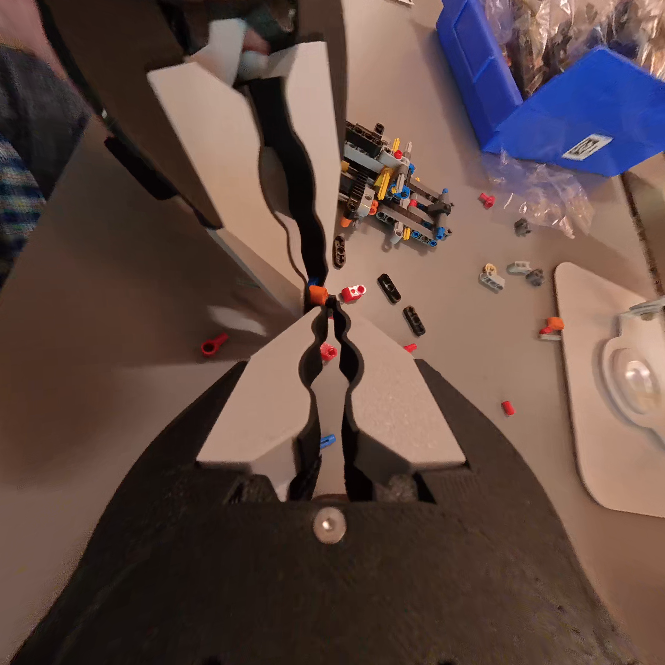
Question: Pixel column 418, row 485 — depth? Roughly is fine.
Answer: 6 centimetres.

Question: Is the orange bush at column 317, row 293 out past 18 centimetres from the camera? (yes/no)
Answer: No.

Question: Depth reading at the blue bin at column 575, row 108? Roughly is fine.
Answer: 26 centimetres.

